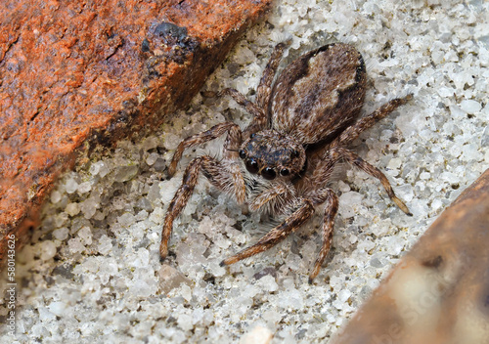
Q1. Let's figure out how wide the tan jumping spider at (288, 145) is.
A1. 13 mm

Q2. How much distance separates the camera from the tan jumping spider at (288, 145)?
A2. 48 mm

